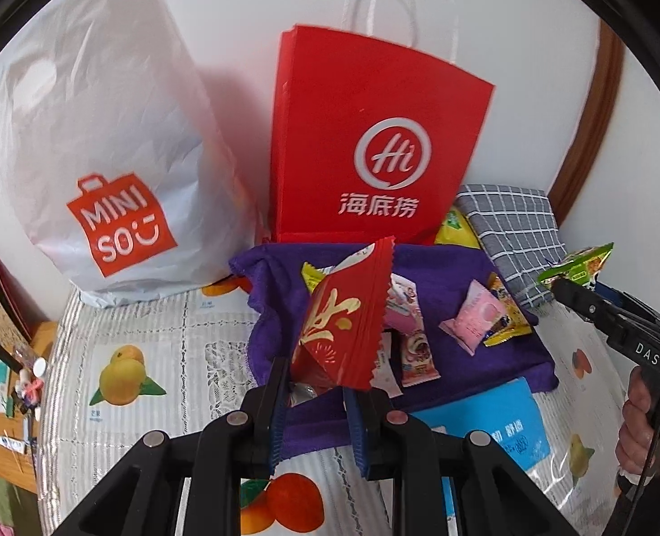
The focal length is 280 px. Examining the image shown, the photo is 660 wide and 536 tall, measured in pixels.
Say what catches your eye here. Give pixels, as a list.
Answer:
- red packet [342,325]

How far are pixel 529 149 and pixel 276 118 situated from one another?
51.0cm

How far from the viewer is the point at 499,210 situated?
0.428 m

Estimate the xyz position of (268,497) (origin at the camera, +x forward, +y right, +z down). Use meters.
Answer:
(0.150, -0.044, 0.170)

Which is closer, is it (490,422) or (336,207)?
(490,422)

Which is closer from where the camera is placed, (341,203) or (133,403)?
(133,403)

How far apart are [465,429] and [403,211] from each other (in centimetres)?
24.3

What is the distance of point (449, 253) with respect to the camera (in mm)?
369

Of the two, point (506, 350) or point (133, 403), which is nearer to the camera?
point (133, 403)

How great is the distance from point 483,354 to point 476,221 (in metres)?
0.213

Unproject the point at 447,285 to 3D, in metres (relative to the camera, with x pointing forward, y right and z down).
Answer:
(0.358, 0.162, 0.021)

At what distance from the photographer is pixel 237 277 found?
1.016 ft

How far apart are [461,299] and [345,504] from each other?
285 mm

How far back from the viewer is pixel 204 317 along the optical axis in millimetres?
261

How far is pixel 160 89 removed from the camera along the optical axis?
133 millimetres

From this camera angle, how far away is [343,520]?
0.475ft

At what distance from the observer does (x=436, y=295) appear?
340 millimetres

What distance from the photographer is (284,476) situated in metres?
0.166
